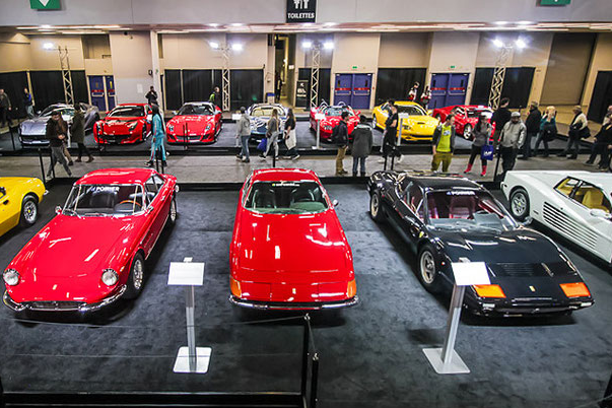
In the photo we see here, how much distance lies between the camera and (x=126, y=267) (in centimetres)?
530

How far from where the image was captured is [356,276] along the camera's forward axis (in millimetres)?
6371

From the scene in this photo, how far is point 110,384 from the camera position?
4.17 metres

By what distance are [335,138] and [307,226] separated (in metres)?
5.68

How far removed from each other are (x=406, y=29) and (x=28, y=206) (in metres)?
12.8

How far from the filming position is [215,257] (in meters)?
6.90

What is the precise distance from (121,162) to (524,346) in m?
11.3

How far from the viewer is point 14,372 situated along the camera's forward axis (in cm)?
428

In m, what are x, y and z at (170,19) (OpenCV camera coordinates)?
(-3.60, -4.88, 10.77)

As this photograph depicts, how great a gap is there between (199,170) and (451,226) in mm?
7753

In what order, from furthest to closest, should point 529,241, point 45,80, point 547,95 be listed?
point 547,95 → point 45,80 → point 529,241

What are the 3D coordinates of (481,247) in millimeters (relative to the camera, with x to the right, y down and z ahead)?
(2408, 590, 5661)

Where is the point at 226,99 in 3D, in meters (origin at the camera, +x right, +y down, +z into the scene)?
(-4.24, -5.57, 21.86)

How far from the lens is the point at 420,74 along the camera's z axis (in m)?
22.8

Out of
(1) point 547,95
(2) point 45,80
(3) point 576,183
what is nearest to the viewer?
(3) point 576,183

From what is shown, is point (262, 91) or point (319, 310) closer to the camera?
point (319, 310)

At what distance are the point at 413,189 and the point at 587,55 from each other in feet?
81.1

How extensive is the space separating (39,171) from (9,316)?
7.48 m

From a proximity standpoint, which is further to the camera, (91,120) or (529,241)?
(91,120)

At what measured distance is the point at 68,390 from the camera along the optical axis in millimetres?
4077

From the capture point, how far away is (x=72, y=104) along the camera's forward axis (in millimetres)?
21394

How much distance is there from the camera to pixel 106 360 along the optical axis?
177 inches

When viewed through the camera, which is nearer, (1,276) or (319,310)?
(319,310)
